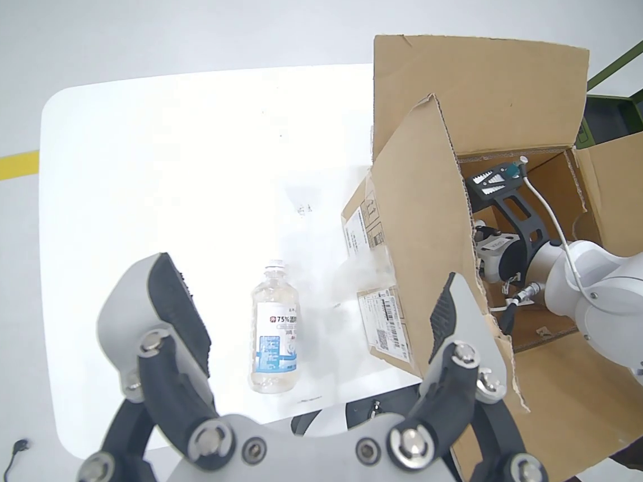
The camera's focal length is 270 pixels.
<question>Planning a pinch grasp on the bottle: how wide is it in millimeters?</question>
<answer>62</answer>
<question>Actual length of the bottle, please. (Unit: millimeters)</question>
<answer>184</answer>
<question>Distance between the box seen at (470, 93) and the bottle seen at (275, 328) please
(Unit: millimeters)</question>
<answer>358</answer>
